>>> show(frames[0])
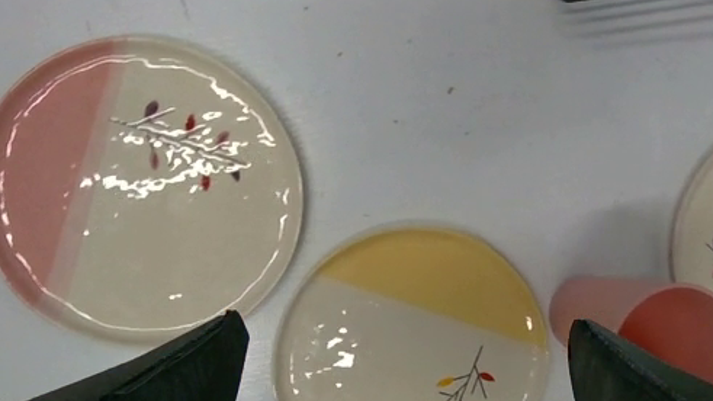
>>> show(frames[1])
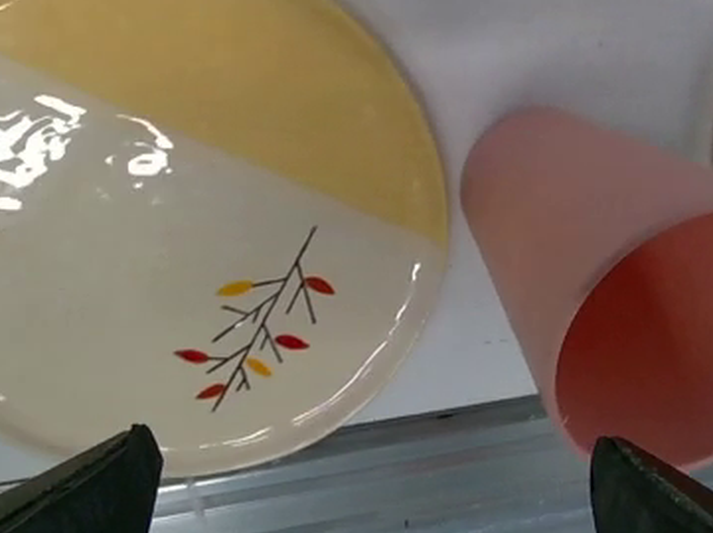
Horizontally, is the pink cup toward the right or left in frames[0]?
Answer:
Right.
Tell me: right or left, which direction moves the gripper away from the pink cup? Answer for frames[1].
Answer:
Left.
